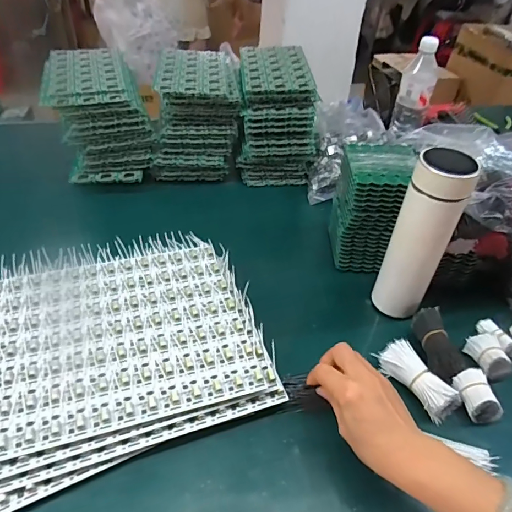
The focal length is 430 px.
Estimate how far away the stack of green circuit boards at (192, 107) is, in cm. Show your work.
Opposite edges: (196, 52), (196, 180)
Actual span ≈ 24.6 cm
Apparent span = 180 − 52 = 128 px
Depth = focal length × actual span ÷ apparent span = 430 × 24.6 ÷ 128 = 82.6 cm
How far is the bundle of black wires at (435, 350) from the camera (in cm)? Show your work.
Opposite edges: (416, 312), (451, 383)
Actual span ≈ 9.8 cm
Apparent span = √((451 − 416)² + (383 − 312)²) = 79 px
Depth = focal length × actual span ÷ apparent span = 430 × 9.8 ÷ 79 = 53.3 cm
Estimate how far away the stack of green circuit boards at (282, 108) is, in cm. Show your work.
Opposite edges: (280, 46), (275, 185)
Actual span ≈ 27.1 cm
Apparent span = √((280 − 275)² + (185 − 46)²) = 139 px
Depth = focal length × actual span ÷ apparent span = 430 × 27.1 ÷ 139 = 83.8 cm
